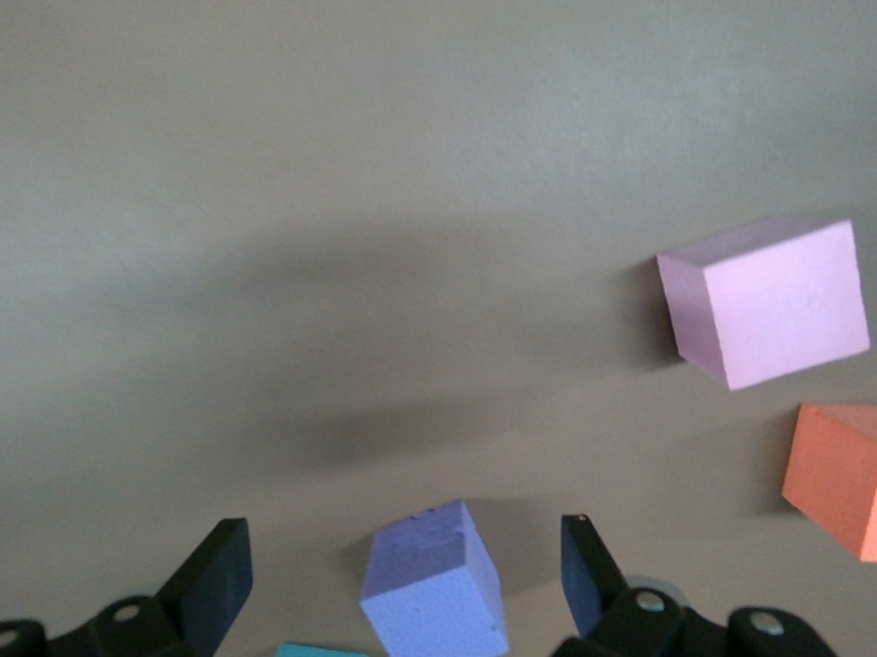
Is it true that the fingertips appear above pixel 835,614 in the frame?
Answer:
yep
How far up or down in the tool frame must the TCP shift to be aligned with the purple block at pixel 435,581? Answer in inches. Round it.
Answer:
down: 3 in
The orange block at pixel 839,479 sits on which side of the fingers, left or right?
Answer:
right
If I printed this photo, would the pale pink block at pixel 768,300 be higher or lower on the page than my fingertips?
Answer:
higher
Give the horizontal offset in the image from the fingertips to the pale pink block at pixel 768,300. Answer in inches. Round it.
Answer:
right: 6 in
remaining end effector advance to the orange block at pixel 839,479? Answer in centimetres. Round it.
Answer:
10 cm
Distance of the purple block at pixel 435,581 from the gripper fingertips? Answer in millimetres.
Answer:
122 mm
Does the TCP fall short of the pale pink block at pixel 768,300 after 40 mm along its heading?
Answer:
yep
